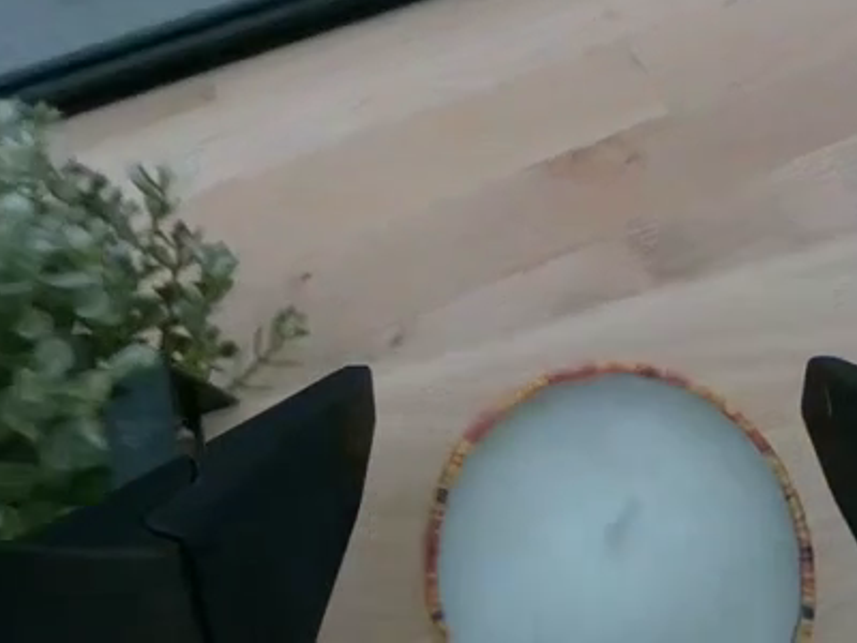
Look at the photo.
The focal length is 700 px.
required lateral move for the green plant @ [3, 354]:
Left.
gripper approach offset of the green plant @ [3, 354]:
12 mm.
